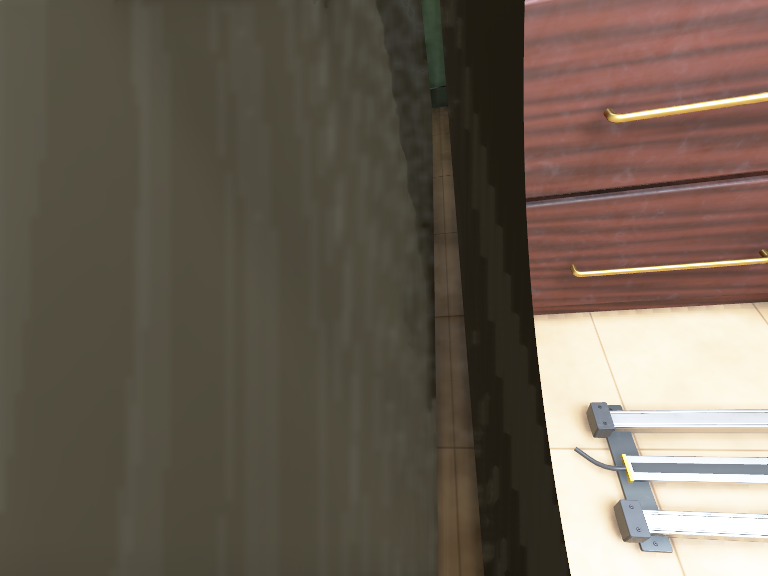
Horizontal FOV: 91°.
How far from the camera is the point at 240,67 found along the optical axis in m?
0.185

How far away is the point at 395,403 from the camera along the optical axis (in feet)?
1.665

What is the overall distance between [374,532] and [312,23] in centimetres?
44.2

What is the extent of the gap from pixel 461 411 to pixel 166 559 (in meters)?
1.052

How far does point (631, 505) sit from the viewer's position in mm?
816

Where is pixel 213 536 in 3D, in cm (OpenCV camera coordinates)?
(-6.3, 9.2, 14.1)

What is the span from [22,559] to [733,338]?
1466 mm

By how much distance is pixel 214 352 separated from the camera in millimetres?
150

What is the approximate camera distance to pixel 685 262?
101.8cm

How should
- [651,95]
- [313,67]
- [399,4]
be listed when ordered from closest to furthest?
[313,67] < [651,95] < [399,4]

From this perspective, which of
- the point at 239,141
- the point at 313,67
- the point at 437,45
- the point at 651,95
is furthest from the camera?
the point at 437,45

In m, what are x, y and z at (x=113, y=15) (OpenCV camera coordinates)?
(-0.082, -0.082, 0.115)

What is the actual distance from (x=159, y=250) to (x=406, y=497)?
0.523 metres

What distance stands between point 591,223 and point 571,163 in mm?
191

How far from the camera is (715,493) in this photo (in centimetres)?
85.3

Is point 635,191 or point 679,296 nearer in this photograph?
point 635,191

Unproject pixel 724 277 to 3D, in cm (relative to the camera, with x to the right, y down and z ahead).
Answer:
(93.6, -2.9, 104.6)

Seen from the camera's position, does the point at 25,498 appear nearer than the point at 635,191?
Yes

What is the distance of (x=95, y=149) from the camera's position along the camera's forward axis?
0.106 m

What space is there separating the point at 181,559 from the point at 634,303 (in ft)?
4.420

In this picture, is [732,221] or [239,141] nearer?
[239,141]

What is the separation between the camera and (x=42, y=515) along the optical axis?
86 millimetres

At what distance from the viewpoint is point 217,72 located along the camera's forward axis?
16.6 centimetres
